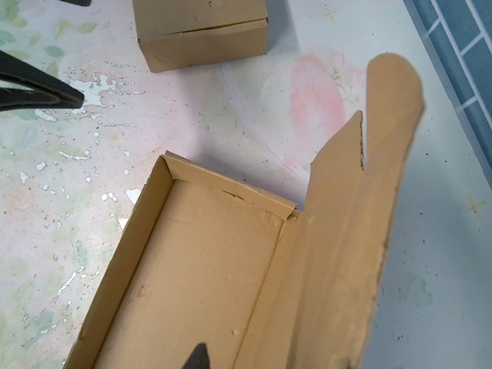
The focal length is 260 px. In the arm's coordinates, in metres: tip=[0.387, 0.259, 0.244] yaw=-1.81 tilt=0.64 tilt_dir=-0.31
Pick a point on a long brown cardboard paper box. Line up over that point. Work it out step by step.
Long brown cardboard paper box: pixel (232, 271)
Where the gripper would land: (246, 285)
Gap right in the picture ≈ -0.017 m
Gap up in the picture ≈ 0.016 m
Picture right, in the arm's axes = (cos(yaw), sin(yaw)) = (cos(-1.81), sin(-1.81)) = (-0.237, -0.972)
Picture up, in the arm's axes = (-sin(yaw), cos(yaw)) = (0.972, -0.237)
Move = gap right × picture right + gap up × picture up = -0.017 × (-0.237, -0.972) + 0.016 × (0.972, -0.237) = (0.020, 0.013) m
Target = tip + move = (0.387, 0.259) + (0.020, 0.013) = (0.407, 0.272) m
Length of the move = √(0.020² + 0.013²) = 0.024 m
Lined up before moving (within 0.02 m)? 0.024 ≥ 0.02, so no
